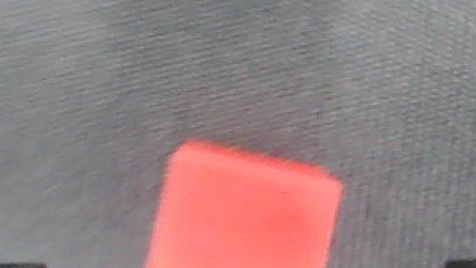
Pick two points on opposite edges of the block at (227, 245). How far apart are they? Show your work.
True span: about 3.6 cm
Endpoints: (154, 229), (325, 267)
Apparent span = sqrt((325 - 154)^2 + (267 - 229)^2) = 175 px
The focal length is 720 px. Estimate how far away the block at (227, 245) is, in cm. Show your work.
Distance from the camera = focal length * true span / apparent span = 720 * 3.6 / 175 = 14.8 cm
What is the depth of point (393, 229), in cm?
17.2
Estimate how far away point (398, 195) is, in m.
0.172
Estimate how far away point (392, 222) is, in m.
0.172
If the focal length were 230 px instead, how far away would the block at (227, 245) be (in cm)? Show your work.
Distance from the camera = focal length * true span / apparent span = 230 * 3.6 / 175 = 4.7 cm
